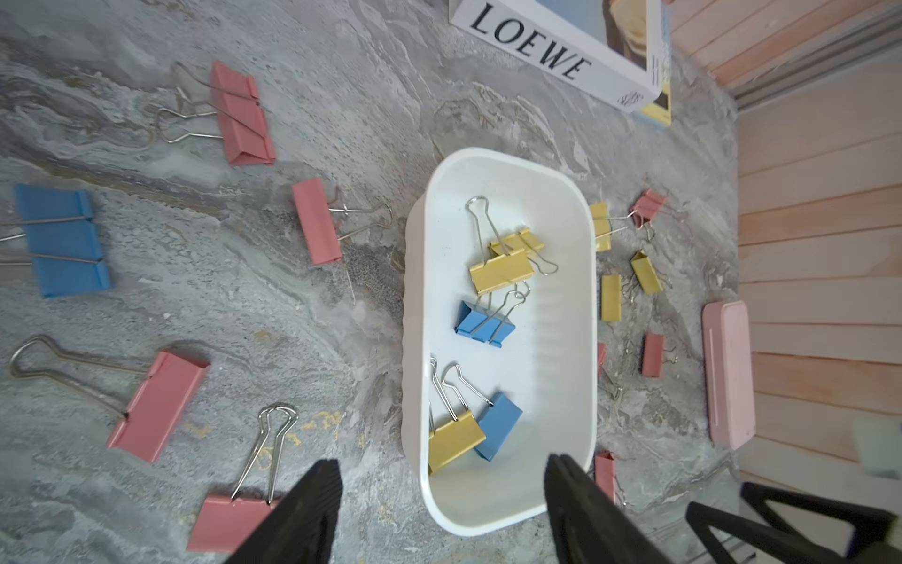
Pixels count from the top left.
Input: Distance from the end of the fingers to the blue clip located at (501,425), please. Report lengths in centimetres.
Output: 19.9
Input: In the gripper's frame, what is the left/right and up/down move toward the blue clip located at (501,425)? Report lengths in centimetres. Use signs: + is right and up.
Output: [5.1, -13.7]
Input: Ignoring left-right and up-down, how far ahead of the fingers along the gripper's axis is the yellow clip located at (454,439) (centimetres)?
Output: 11.4
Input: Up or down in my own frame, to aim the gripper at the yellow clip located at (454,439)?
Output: down
